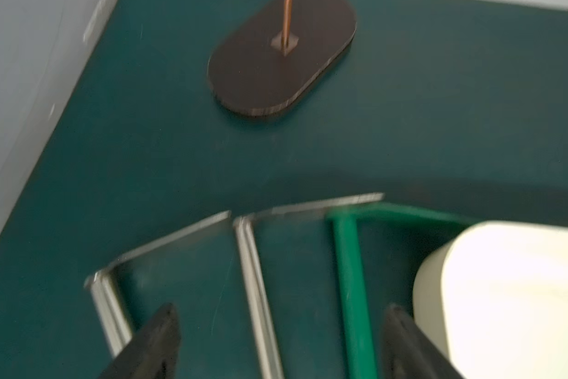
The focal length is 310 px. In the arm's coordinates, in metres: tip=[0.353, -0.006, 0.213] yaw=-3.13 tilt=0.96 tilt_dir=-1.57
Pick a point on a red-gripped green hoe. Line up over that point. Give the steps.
Red-gripped green hoe: pixel (351, 303)
Where the gripper would land: (276, 327)
Error right in the picture ≈ 0.062 m
Error up in the picture ≈ 0.016 m
Picture right, in the arm's axes = (cos(yaw), sin(yaw)) = (cos(-3.13), sin(-3.13)) = (-1.000, -0.012)
Picture up, in the arm's axes = (-sin(yaw), cos(yaw)) = (0.012, -1.000)
Move = error right · picture right + error up · picture up = 0.062 · (-1.000, -0.012) + 0.016 · (0.012, -1.000) = (-0.062, -0.017) m
Goal = tip + move = (0.353, -0.006) + (-0.062, -0.017) = (0.291, -0.023) m
Length of the move = √((-0.062)² + (-0.017)²) = 0.064 m
Already lined up (within 0.02 m)? 0.064 ≥ 0.02, so no
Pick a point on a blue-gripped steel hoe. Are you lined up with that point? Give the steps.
Blue-gripped steel hoe: pixel (258, 303)
Where the gripper would land: (276, 327)
Error right in the picture ≈ -0.016 m
Error up in the picture ≈ 0.016 m
Picture right, in the arm's axes = (cos(yaw), sin(yaw)) = (cos(-3.13), sin(-3.13)) = (-1.000, -0.012)
Picture up, in the arm's axes = (-sin(yaw), cos(yaw)) = (0.012, -1.000)
Move = error right · picture right + error up · picture up = -0.016 · (-1.000, -0.012) + 0.016 · (0.012, -1.000) = (0.016, -0.016) m
Goal = tip + move = (0.353, -0.006) + (0.016, -0.016) = (0.369, -0.022) m
Length of the move = √(0.016² + (-0.016)²) = 0.023 m
Lined up (within 0.02 m)? 0.023 ≥ 0.02, so no
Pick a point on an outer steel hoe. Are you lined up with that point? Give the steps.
Outer steel hoe: pixel (106, 303)
Where the gripper would land: (276, 327)
Error right in the picture ≈ -0.142 m
Error up in the picture ≈ 0.016 m
Picture right, in the arm's axes = (cos(yaw), sin(yaw)) = (cos(-3.13), sin(-3.13)) = (-1.000, -0.012)
Picture up, in the arm's axes = (-sin(yaw), cos(yaw)) = (0.012, -1.000)
Move = error right · picture right + error up · picture up = -0.142 · (-1.000, -0.012) + 0.016 · (0.012, -1.000) = (0.142, -0.014) m
Goal = tip + move = (0.353, -0.006) + (0.142, -0.014) = (0.495, -0.020) m
Length of the move = √(0.142² + (-0.014)²) = 0.143 m
Lined up (within 0.02 m)? 0.143 ≥ 0.02, so no
